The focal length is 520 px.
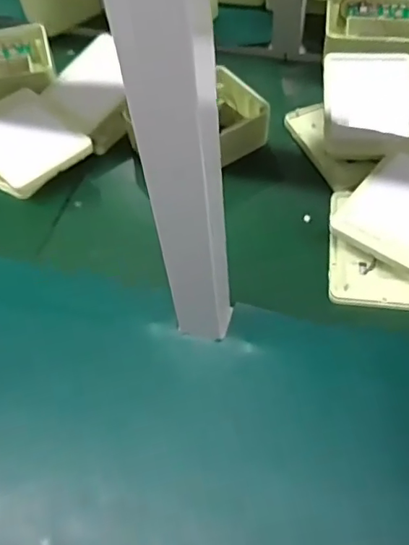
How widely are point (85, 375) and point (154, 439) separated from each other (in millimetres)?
85

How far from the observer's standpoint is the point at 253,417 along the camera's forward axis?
431mm

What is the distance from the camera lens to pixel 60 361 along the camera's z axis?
46.8 centimetres

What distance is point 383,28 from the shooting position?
0.647 metres

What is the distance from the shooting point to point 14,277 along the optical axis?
54.6 cm

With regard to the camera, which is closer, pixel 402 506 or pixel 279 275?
pixel 402 506

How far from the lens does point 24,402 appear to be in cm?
44.5

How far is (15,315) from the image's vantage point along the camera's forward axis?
51.1 centimetres

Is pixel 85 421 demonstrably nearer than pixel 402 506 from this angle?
No

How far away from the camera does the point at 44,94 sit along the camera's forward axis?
2.033 feet

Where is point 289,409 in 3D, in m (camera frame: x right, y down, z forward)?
(0.072, 0.115, 0.430)

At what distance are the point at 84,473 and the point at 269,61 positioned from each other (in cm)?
56.0

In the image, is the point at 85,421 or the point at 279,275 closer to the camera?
the point at 85,421

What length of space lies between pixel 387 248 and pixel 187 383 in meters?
0.216

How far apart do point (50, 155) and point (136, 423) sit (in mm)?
313

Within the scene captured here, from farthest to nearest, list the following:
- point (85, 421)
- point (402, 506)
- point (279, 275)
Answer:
1. point (279, 275)
2. point (85, 421)
3. point (402, 506)

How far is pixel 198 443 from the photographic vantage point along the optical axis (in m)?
0.424

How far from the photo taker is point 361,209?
49.0 centimetres

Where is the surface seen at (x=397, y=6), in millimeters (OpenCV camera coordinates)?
(250, -342, 669)

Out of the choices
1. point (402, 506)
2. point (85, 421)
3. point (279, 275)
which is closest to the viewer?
point (402, 506)

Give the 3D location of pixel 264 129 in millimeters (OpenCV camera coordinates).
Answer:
(71, -166, 606)

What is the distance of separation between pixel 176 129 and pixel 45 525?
310 millimetres

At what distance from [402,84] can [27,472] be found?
0.540 meters
